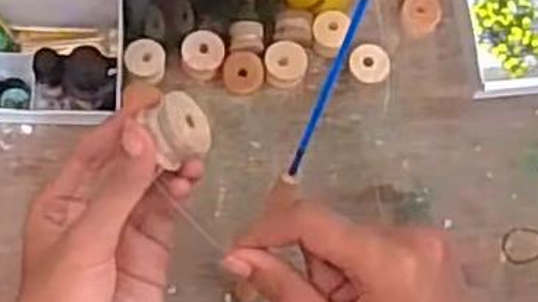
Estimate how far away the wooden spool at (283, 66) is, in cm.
75.3
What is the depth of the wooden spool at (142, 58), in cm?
74.4
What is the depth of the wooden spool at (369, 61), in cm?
75.3
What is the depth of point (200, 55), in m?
0.736
